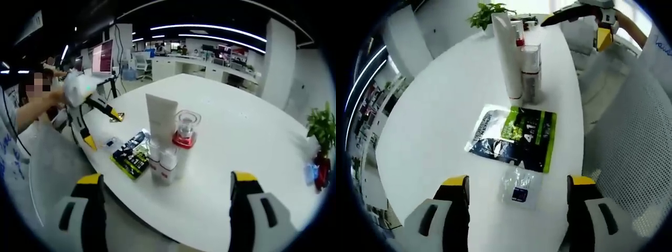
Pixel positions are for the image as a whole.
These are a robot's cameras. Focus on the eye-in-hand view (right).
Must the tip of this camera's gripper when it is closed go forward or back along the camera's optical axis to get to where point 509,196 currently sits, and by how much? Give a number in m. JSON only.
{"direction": "forward", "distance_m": 0.029}

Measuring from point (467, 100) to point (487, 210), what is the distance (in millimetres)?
263

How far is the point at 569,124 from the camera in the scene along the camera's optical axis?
7.89 inches

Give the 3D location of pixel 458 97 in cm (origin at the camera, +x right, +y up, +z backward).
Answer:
(-16.6, 9.5, -29.0)

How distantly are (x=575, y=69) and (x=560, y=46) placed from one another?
24.5 centimetres

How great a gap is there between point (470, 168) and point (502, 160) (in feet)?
0.21

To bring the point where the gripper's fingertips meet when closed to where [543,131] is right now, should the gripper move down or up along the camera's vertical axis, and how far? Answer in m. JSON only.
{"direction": "up", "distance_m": 0.048}

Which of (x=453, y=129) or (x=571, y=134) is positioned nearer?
(x=571, y=134)

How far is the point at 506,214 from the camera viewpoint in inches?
5.41

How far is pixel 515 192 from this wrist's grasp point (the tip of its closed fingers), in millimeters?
58

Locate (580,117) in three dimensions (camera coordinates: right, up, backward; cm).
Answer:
(13.8, 2.4, -20.4)

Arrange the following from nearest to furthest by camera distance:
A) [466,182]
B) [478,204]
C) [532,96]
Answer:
[466,182] < [478,204] < [532,96]

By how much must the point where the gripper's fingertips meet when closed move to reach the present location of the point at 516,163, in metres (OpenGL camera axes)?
(0.005, -0.006, -0.052)

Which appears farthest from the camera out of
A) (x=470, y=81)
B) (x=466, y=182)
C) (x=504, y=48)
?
(x=470, y=81)

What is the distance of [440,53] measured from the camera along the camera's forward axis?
1928 millimetres

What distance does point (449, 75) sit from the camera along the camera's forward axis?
38.9 cm

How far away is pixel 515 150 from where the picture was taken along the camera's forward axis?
188 millimetres

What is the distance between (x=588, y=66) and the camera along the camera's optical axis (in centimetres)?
23.1

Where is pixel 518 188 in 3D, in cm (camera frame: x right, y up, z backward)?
(0.6, -9.2, -15.8)

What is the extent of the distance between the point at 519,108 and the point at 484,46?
1.924ft

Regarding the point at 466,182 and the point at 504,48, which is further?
the point at 504,48

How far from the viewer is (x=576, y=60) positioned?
1.01 m

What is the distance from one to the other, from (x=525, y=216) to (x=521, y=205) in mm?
22

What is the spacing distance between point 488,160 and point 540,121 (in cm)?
12.1

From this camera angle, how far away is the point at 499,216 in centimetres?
13.7

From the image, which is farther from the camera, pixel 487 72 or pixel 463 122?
pixel 487 72

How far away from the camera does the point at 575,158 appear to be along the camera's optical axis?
16.7 cm
